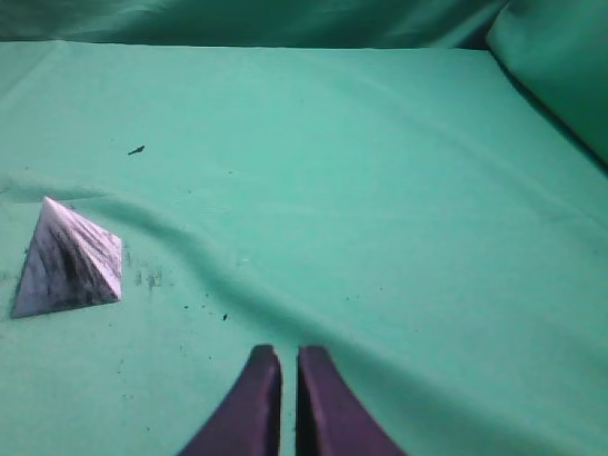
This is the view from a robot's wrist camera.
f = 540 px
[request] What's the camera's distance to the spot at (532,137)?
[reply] About 0.465 m
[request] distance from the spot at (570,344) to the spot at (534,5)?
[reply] About 0.384 m
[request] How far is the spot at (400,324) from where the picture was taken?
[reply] About 0.301 m
